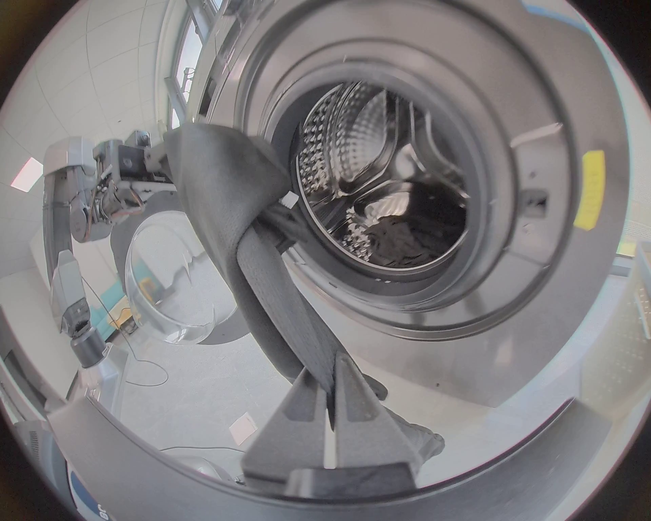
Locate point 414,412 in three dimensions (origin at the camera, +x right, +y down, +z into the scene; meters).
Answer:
(0.211, 0.363, 0.311)

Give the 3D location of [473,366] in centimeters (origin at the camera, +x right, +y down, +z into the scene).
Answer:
(23.1, 16.6, 20.0)

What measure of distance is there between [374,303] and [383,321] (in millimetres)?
45

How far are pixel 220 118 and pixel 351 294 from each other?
397 millimetres

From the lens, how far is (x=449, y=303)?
7.22 inches

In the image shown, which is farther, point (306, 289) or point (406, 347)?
point (306, 289)

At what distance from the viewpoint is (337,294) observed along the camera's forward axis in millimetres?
356

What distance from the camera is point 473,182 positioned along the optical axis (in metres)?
0.102

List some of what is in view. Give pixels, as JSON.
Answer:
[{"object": "garment", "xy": [272, 272]}]

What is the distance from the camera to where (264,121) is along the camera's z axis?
189 mm

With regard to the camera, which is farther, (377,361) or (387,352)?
(377,361)

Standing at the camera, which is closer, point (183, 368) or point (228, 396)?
point (228, 396)

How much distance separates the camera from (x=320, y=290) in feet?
1.282

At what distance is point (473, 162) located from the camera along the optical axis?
0.307 ft

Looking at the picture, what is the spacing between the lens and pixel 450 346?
21.3 centimetres

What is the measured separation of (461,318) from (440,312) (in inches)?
1.13

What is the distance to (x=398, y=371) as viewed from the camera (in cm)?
38.7

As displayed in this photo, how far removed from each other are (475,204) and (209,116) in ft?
1.438
